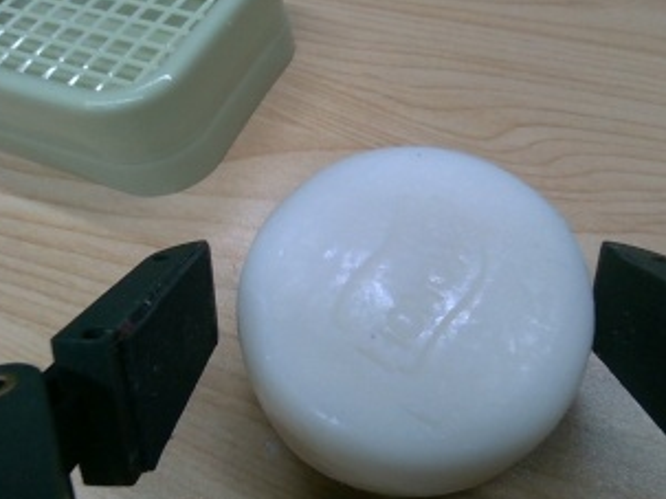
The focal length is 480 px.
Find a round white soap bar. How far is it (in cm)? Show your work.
Location: (414, 317)
Opposite edges: (238, 322), (592, 322)
Size in pixels = 592 − 238 = 354 px
Real size ≈ 6.1 cm
Distance from the camera = focal length × real size / size in pixels = 480 × 6.1 / 354 = 8.3 cm
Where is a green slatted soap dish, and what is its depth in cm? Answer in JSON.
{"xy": [104, 75], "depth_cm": 14.5}
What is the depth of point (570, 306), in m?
0.081
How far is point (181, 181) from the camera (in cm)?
13.8
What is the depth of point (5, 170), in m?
0.148
